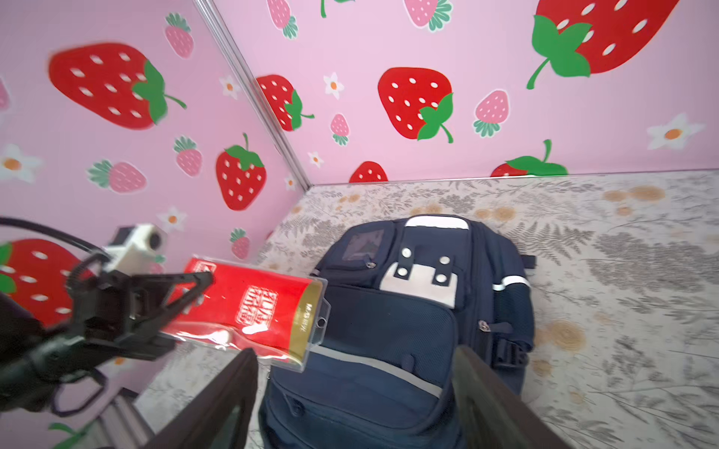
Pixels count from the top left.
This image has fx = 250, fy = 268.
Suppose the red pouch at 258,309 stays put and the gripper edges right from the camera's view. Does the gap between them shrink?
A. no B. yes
A. no
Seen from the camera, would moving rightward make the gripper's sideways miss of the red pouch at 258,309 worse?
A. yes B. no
A. yes
